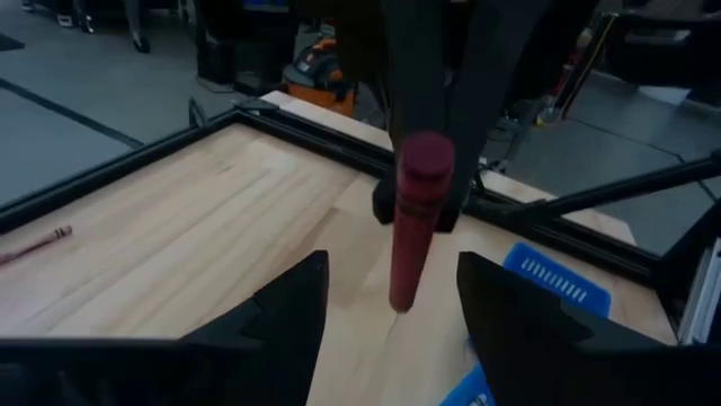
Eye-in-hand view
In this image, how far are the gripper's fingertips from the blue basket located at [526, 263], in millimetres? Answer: 389
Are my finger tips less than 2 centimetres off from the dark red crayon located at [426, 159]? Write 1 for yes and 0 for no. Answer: 0
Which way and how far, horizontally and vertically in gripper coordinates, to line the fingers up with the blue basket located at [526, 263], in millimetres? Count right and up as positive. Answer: 189, -162
